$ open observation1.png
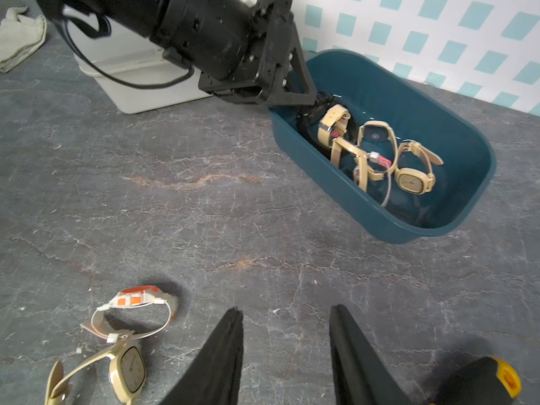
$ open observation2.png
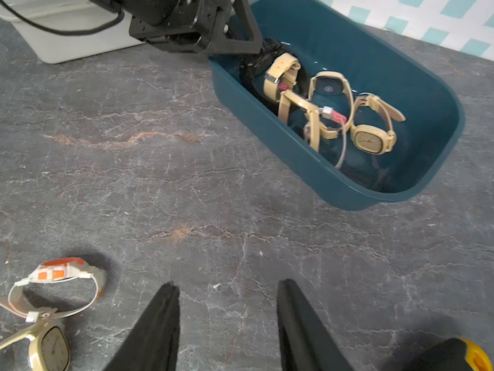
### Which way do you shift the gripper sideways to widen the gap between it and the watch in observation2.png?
Right

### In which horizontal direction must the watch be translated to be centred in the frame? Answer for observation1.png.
Right

